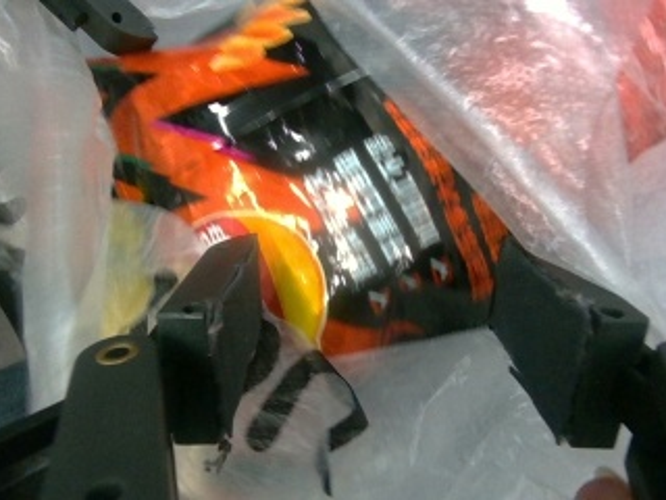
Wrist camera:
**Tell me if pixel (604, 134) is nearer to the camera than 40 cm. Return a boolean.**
True

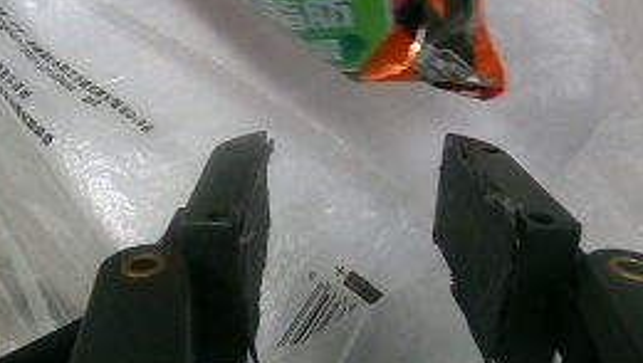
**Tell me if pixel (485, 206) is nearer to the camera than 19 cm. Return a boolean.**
True

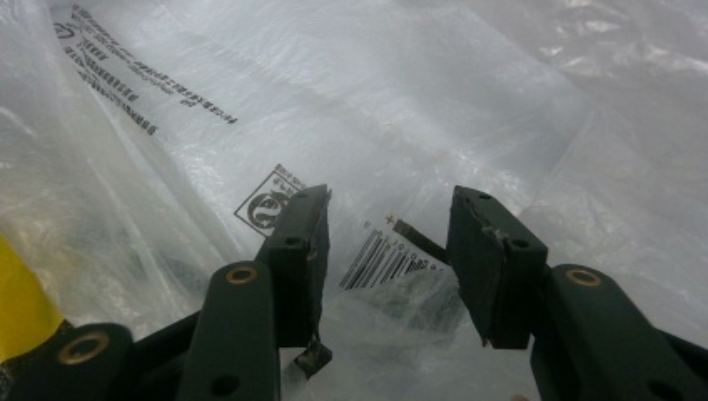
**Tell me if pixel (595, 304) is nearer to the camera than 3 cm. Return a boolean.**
False

